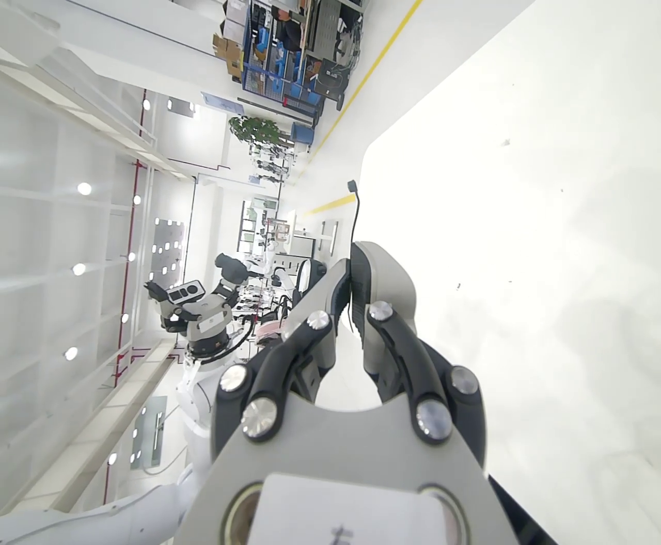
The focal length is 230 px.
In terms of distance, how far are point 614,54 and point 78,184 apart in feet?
23.226

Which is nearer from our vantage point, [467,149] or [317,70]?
[467,149]

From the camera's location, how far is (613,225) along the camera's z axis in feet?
0.658

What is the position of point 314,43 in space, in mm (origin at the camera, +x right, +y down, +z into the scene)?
(-505, -2990, 3256)

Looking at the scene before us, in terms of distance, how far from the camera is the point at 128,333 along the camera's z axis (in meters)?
5.809

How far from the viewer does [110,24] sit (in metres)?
3.610

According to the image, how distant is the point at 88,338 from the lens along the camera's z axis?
16.149ft

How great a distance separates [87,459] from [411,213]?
22.973ft

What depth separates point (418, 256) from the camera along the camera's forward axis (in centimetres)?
44.5

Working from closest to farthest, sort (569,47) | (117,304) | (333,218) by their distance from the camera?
(569,47), (333,218), (117,304)

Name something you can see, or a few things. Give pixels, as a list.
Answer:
- zip tie (356,216)

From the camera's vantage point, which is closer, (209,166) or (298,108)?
(298,108)

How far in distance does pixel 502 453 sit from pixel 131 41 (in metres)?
6.327

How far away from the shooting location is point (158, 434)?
4852 millimetres

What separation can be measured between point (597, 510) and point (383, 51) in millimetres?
3148

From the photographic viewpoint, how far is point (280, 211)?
668.5cm

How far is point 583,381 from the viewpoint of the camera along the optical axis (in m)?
0.207

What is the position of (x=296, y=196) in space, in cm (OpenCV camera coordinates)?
(-139.3, -150.4, 596.5)
